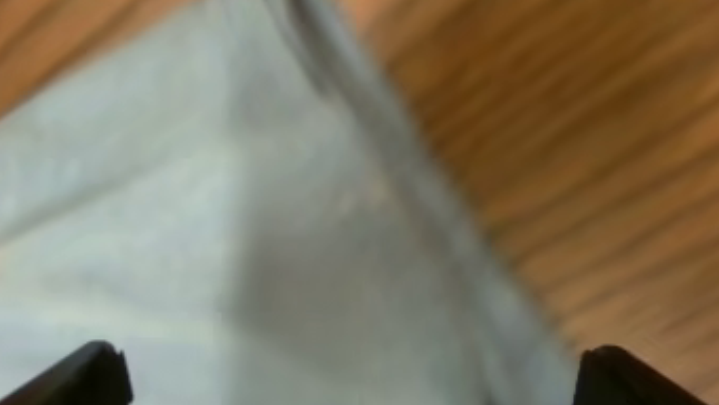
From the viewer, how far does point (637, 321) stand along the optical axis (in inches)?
6.86

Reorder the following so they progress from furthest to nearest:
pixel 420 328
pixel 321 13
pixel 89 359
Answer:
pixel 420 328 > pixel 321 13 > pixel 89 359

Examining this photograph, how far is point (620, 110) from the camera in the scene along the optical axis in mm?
159

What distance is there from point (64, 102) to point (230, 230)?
52mm

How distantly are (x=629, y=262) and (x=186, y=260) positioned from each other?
11.0 cm

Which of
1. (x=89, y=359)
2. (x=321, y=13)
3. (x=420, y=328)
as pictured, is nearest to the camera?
(x=89, y=359)

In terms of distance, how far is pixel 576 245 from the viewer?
169 millimetres

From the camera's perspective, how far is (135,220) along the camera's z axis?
0.174 metres

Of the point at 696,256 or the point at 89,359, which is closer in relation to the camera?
the point at 89,359

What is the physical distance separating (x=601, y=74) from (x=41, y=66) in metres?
0.135

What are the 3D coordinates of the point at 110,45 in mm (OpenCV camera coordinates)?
(-60, -38, 161)

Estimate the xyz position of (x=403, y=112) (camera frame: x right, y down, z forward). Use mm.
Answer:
(11, -22, 162)

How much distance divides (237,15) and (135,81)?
3.0 centimetres

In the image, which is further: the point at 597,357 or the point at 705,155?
the point at 705,155

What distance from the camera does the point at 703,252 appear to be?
6.62 inches

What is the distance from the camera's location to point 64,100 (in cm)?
16.6

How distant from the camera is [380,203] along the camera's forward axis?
0.554 feet

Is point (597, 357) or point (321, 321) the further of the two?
point (321, 321)

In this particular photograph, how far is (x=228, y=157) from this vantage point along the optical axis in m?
0.168

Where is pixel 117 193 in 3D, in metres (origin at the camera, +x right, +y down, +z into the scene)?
(-0.061, -0.003, 0.172)

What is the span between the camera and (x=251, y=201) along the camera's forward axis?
0.559ft

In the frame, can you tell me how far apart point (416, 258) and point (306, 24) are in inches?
2.49

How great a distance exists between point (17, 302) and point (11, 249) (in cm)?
1.5
